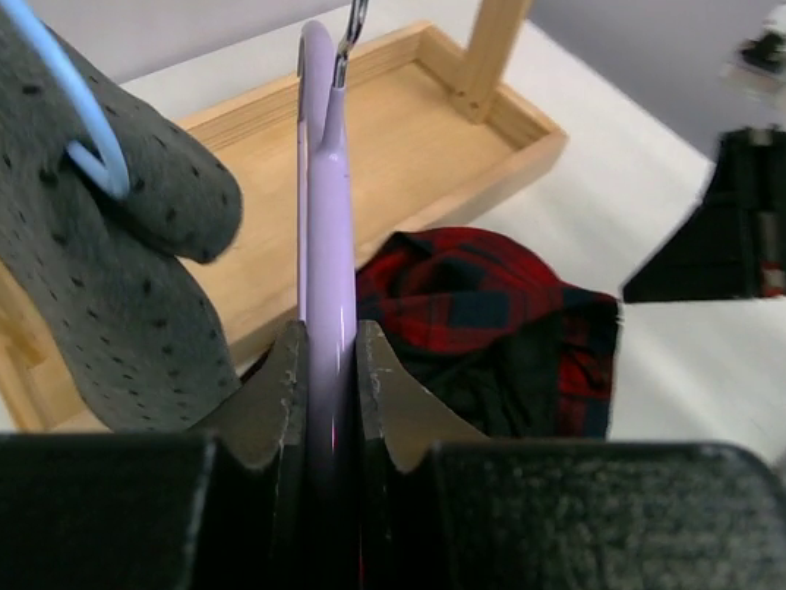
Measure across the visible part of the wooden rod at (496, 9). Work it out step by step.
True size ~ 4.5 cm
Endpoints: (482, 4), (523, 19)
Apparent size = sqrt((523 - 482)**2 + (19 - 4)**2) = 44 px
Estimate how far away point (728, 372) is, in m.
0.52
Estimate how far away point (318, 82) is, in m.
0.18
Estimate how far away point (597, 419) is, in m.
0.43
